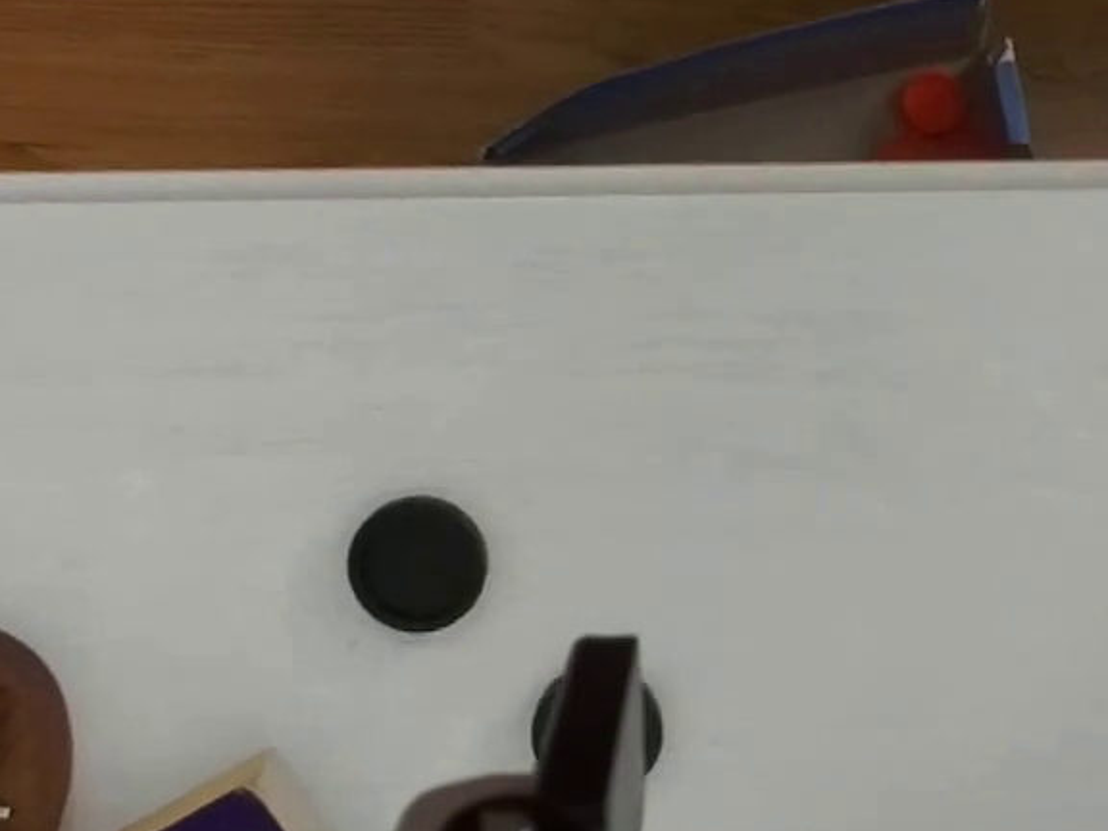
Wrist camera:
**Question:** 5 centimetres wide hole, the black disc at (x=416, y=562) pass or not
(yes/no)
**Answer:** Yes

